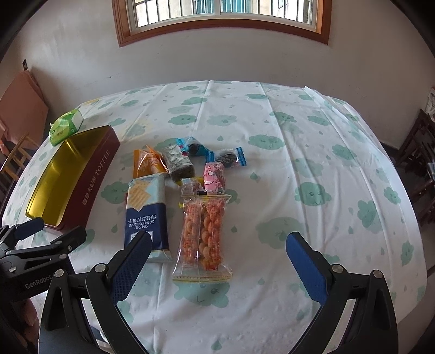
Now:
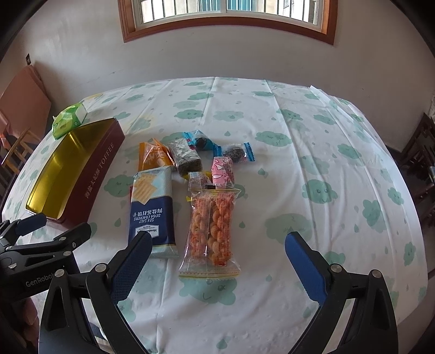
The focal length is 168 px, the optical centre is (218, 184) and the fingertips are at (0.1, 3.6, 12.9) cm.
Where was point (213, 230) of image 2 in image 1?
[204, 235]
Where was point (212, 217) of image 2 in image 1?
[203, 222]
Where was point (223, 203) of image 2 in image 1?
[213, 209]
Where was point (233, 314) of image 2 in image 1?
[227, 316]
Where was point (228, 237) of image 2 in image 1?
[219, 242]
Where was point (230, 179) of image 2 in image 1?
[221, 185]
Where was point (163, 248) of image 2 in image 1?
[157, 253]
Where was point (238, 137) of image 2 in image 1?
[230, 142]
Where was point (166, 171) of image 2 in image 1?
[159, 178]
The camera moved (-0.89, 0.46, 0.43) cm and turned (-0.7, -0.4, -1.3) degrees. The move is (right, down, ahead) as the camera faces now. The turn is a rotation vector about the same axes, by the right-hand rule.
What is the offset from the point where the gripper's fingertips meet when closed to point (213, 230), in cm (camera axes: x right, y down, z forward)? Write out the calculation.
Match in image 1: (204, 235)
Lens distortion: small
With the camera's turn undone = (204, 235) rotated by (0.7, 0.4, 1.3) degrees = (204, 232)
Disparity in x = 204 - 213 = -9 px, too small to triangulate
Depth by eye ≈ 15.8 cm
Right of the camera = (x - centre x) × depth / focal length = (213 - 218) × 15.8 / 168 = -0.5 cm
Down from the camera = (y - centre y) × depth / focal length = (230 - 184) × 15.8 / 168 = 4.3 cm
Offset = (right, down, depth) - fingertips = (-0.5, 4.3, 15.8) - (0.1, 3.6, 12.9) = (-0.6, 0.7, 2.9) cm
Between the fingers? no
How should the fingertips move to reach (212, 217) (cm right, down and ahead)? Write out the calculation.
Match in image 1: (203, 222)
Lens distortion: small
With the camera's turn undone = (203, 222) rotated by (0.7, 0.4, 1.3) degrees = (203, 219)
Disparity in x = 203 - 212 = -9 px, too small to triangulate
Depth by eye ≈ 16.7 cm
Right of the camera = (x - centre x) × depth / focal length = (212 - 218) × 16.7 / 168 = -0.6 cm
Down from the camera = (y - centre y) × depth / focal length = (217 - 184) × 16.7 / 168 = 3.3 cm
Offset = (right, down, depth) - fingertips = (-0.6, 3.3, 16.7) - (0.1, 3.6, 12.9) = (-0.7, -0.3, 3.8) cm
Between the fingers? no
